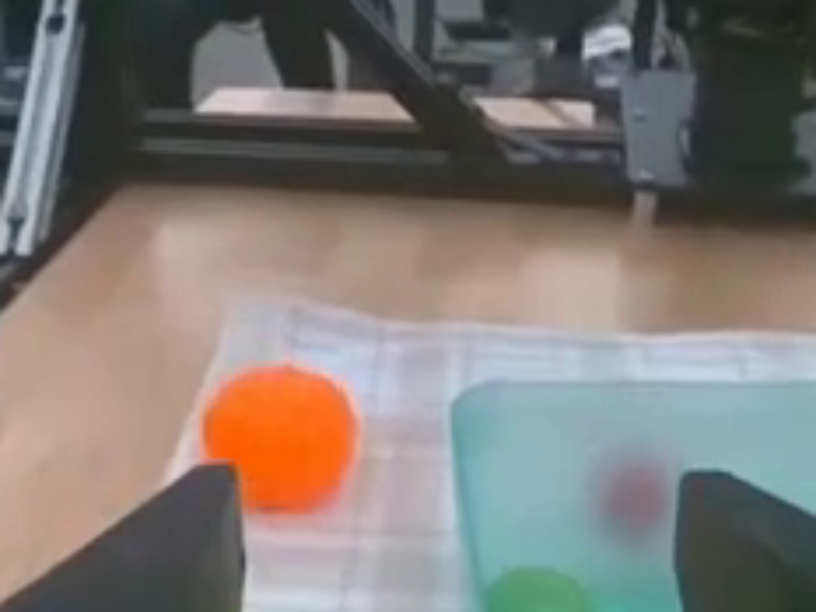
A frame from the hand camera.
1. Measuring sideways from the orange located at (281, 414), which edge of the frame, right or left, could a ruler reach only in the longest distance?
Right.
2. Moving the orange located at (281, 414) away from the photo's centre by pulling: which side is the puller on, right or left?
Left.
